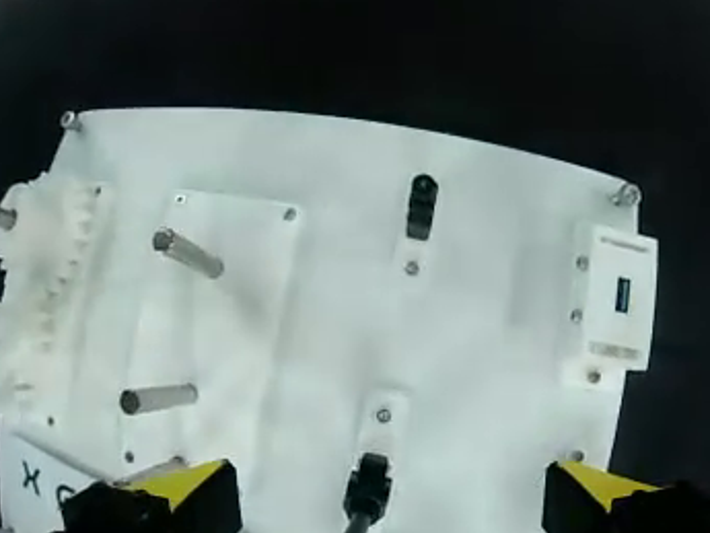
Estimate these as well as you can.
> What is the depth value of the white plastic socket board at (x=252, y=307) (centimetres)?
Roughly 16.2 cm
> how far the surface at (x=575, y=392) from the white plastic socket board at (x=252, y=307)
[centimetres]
Roughly 12.6 cm
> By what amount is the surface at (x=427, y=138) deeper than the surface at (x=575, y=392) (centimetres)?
Roughly 3.0 cm
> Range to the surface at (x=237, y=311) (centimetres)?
Roughly 16.2 cm
